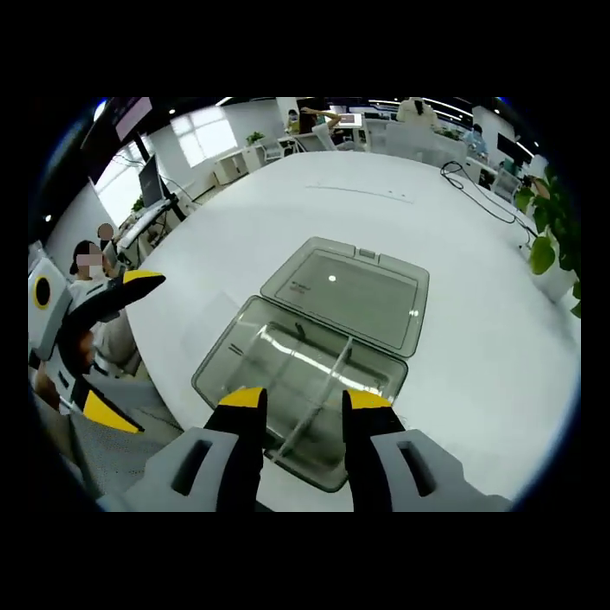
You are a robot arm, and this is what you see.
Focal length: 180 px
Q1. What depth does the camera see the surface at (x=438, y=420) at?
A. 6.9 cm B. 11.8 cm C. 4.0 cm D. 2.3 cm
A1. B. 11.8 cm

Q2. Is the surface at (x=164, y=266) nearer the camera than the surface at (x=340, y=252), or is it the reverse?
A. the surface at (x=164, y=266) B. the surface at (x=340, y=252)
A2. B. the surface at (x=340, y=252)

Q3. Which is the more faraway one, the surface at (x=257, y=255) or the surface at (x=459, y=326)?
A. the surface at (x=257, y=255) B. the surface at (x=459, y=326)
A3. A. the surface at (x=257, y=255)

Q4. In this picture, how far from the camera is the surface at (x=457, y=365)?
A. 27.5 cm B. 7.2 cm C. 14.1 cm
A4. C. 14.1 cm

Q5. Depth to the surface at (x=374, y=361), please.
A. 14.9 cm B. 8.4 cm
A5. A. 14.9 cm

